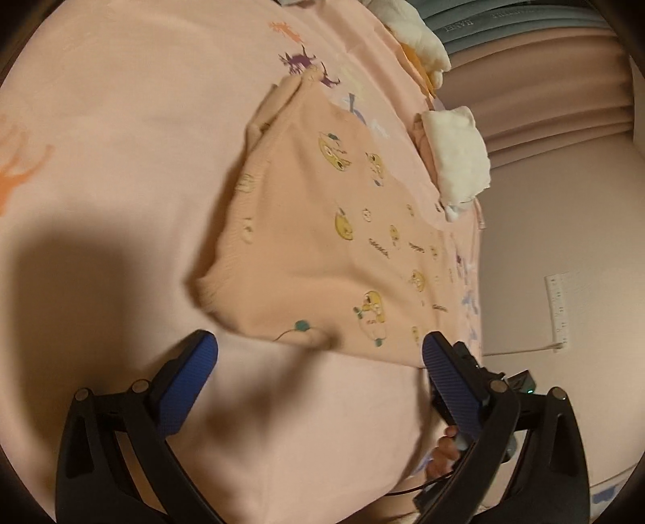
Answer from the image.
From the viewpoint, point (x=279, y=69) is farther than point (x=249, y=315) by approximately 75mm.
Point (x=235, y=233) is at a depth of 96mm.
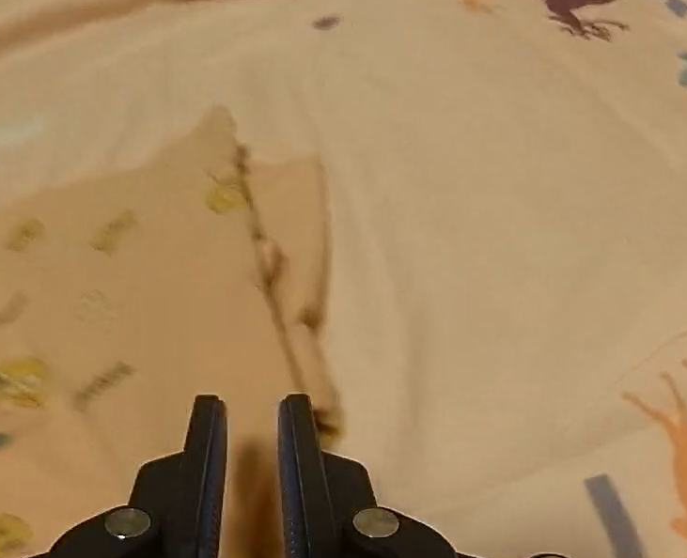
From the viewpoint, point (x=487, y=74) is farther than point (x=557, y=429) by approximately 140mm.
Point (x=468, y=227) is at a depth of 233mm.
